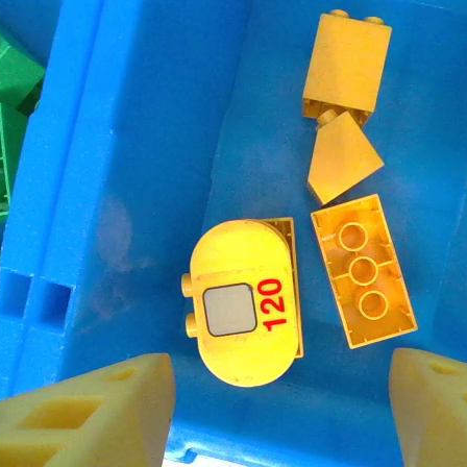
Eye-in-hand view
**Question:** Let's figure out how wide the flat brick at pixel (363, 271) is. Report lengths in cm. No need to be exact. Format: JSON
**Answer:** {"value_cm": 3}

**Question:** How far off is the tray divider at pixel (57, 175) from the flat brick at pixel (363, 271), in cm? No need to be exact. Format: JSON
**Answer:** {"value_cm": 13}

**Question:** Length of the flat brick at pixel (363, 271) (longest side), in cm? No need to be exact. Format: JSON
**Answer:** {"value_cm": 6}

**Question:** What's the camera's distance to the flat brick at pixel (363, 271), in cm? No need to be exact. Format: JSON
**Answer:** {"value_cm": 18}

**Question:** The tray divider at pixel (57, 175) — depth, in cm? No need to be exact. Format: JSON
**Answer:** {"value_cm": 10}

